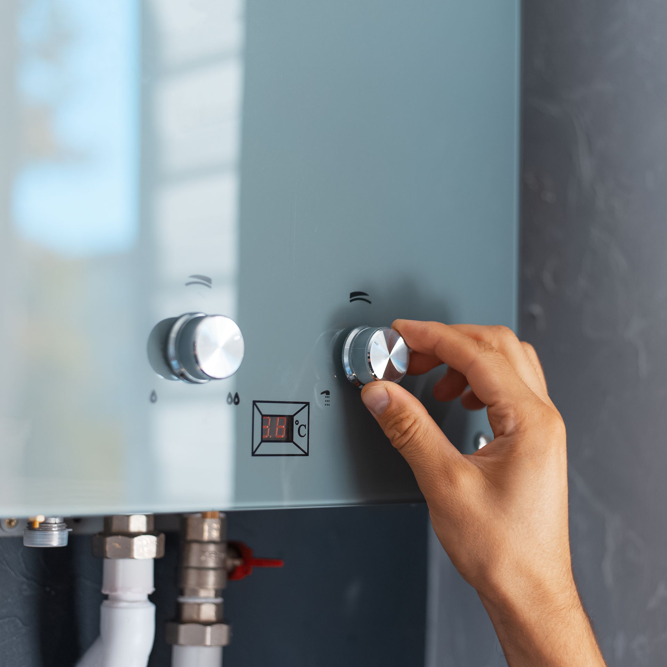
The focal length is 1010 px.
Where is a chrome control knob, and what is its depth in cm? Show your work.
Position in the image: (204, 347)
Endpoints: (166, 350), (243, 345)
Size in the image = √((243 − 166)² + (350 − 345)²) = 77 px
Physical size ≈ 3.8 cm
Distance from the camera = focal length × physical size / size in the image = 1010 × 3.8 / 77 = 49.8 cm
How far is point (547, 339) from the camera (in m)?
0.79
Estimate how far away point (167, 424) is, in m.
0.51
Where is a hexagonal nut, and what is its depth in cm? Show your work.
Position in the image: (129, 546)
Endpoints: (92, 546), (164, 546)
Size in the image = 164 − 92 = 72 px
Physical size ≈ 4.2 cm
Distance from the camera = focal length × physical size / size in the image = 1010 × 4.2 / 72 = 58.9 cm
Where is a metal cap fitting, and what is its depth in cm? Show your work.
Position in the image: (46, 532)
Endpoints: (23, 535), (68, 529)
Size in the image = √((68 − 23)² + (535 − 529)²) = 45 px
Physical size ≈ 2.6 cm
Distance from the camera = focal length × physical size / size in the image = 1010 × 2.6 / 45 = 58.4 cm
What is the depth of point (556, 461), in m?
0.58
